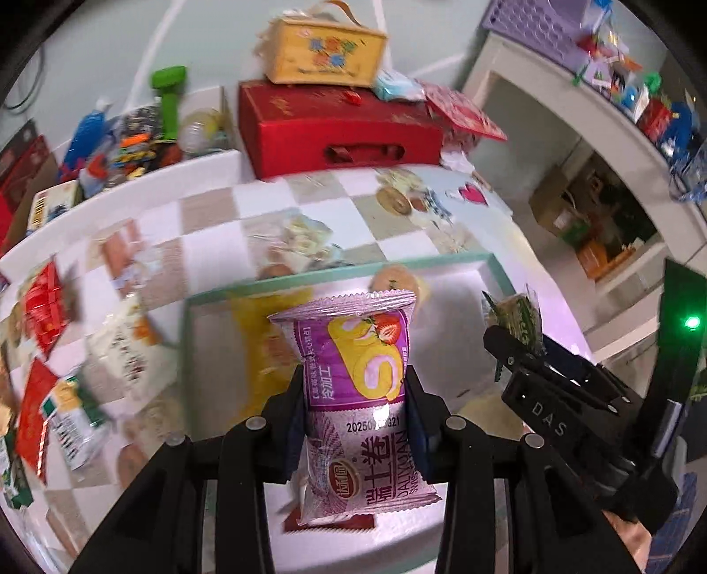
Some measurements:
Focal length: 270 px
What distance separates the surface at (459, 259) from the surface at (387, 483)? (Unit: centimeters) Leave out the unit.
22
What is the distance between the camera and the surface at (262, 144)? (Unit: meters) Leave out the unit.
0.30
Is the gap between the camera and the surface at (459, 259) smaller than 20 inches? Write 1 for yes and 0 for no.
1
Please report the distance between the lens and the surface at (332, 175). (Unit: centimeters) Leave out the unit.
30
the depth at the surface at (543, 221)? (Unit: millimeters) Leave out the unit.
1272
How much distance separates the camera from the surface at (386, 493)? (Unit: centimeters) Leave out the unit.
9
